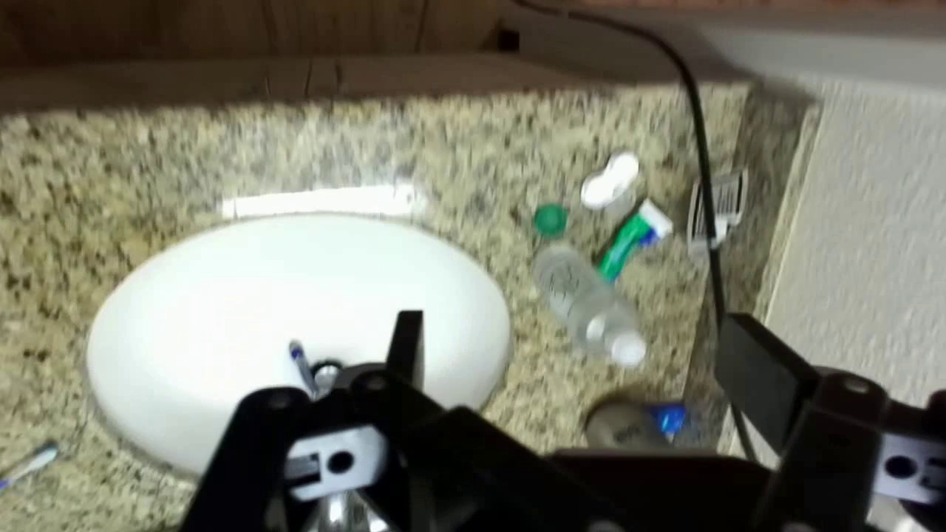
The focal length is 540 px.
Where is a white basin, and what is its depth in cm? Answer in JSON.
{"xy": [295, 273], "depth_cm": 53.8}
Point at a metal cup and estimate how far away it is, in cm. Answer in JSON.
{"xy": [624, 428], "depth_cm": 64.5}
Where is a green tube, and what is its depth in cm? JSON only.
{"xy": [626, 241], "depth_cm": 58.6}
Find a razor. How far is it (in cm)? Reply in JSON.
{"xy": [299, 363], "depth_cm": 56.9}
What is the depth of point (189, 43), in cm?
125.9
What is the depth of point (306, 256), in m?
0.53
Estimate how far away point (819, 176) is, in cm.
53.1
